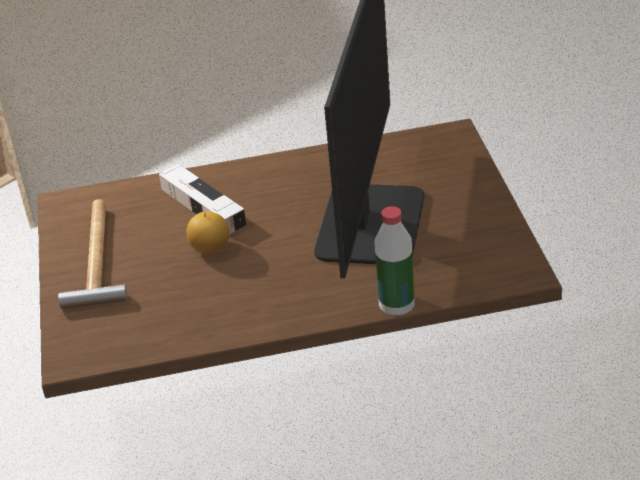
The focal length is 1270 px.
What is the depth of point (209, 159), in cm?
359.2
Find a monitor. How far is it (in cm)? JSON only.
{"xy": [358, 147], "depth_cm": 204.7}
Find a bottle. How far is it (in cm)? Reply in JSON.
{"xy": [394, 264], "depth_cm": 197.9}
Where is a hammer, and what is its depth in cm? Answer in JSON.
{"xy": [94, 269], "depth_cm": 216.2}
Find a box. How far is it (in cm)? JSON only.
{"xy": [201, 196], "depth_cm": 228.4}
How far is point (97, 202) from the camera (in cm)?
231.7
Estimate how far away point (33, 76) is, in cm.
405.2
